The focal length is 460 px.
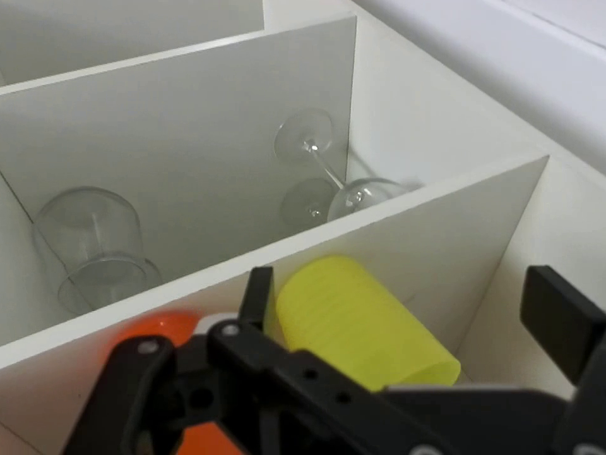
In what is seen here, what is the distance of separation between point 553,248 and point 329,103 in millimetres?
284

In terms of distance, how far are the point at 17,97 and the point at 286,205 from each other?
30.8 cm

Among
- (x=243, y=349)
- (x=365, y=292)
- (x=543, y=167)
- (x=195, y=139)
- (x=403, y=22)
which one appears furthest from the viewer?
(x=403, y=22)

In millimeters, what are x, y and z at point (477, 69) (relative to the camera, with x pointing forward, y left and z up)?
(516, -196, 177)

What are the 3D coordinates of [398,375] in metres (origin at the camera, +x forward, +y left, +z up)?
(0.200, -0.042, -0.064)

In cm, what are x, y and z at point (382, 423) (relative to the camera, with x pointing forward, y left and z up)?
(7.5, -1.3, -3.2)

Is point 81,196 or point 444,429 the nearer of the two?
point 444,429

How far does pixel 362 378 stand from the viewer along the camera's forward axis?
203mm

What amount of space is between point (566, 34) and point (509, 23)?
6.5 centimetres

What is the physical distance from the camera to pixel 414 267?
31.8 cm

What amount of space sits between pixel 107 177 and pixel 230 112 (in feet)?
0.440

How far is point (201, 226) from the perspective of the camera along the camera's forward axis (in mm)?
545

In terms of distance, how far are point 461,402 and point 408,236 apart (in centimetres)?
20.2

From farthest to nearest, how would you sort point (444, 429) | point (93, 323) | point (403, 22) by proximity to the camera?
1. point (403, 22)
2. point (93, 323)
3. point (444, 429)

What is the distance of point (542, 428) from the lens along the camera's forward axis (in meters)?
0.084

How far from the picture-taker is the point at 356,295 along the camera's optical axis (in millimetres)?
237

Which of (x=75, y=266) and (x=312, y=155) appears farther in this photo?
(x=312, y=155)

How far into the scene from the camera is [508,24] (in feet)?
1.529

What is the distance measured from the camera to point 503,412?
8.8 centimetres

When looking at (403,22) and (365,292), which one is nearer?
(365,292)

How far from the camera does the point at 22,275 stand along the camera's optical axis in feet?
1.146

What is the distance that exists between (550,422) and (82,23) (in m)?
0.666

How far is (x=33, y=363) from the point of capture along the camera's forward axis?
21.2cm
